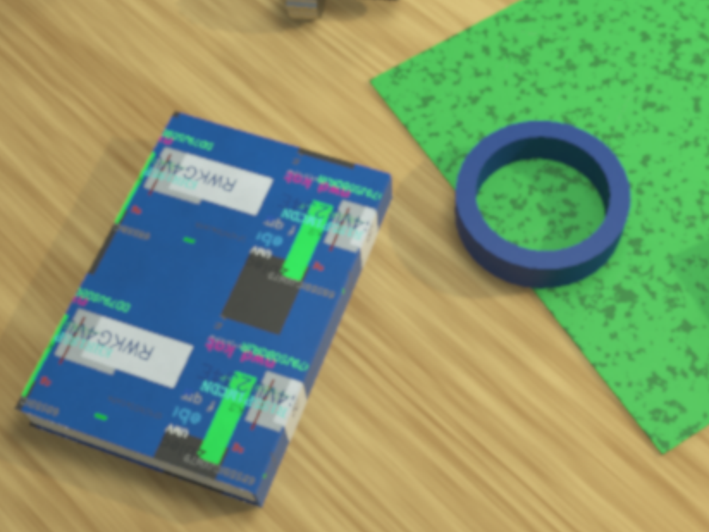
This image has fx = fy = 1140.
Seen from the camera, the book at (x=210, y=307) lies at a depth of 0.622 m.
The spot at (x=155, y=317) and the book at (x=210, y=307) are 0.030 m apart.
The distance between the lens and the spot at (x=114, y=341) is 0.615 m.
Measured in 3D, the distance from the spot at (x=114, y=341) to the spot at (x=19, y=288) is 0.085 m.
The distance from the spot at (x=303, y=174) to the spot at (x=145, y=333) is 0.129 m.
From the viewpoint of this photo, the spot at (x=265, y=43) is 0.739 m away.
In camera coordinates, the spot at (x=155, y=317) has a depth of 0.620 m.
